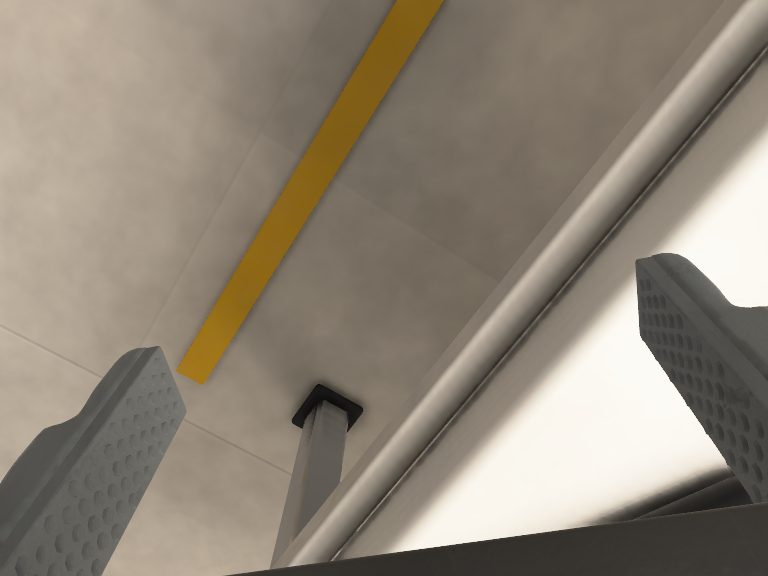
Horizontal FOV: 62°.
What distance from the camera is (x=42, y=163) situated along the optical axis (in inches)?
43.34

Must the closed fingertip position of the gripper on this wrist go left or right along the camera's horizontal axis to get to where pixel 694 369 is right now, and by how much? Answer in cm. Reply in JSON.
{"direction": "right", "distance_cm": 5.2}

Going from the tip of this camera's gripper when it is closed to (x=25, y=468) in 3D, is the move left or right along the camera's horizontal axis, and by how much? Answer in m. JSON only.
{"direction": "left", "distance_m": 0.068}

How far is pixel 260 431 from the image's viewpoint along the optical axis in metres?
1.32

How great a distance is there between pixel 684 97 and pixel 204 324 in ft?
3.38

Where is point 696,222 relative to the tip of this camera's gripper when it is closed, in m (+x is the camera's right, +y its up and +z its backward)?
(0.144, 0.043, -0.150)

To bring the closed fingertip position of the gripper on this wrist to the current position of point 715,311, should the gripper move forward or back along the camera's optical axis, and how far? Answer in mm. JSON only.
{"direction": "back", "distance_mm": 38}

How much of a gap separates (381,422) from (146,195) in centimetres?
62.3

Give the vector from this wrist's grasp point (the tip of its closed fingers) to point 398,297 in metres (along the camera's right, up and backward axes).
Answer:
(0.024, -0.005, -1.033)

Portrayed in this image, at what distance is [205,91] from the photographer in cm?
104.3

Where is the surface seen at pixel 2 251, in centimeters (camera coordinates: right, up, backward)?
(-69.5, 6.6, -117.2)

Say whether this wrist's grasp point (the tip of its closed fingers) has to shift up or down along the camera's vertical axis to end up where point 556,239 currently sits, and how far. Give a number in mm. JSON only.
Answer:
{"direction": "up", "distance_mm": 39}

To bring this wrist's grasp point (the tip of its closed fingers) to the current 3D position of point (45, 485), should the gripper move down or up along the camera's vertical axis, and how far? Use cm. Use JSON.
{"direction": "down", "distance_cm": 2.2}

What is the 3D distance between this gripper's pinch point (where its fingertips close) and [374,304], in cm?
104.1

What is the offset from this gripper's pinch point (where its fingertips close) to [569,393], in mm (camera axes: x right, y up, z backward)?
(96, -44, -190)

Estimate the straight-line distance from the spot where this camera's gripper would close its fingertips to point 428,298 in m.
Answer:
1.03

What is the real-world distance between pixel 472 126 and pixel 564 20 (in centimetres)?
20.7

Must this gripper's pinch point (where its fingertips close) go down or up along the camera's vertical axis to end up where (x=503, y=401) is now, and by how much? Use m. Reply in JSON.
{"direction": "down", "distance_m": 0.052}

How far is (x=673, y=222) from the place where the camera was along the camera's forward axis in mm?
310

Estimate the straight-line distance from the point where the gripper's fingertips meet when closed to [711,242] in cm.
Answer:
21.8
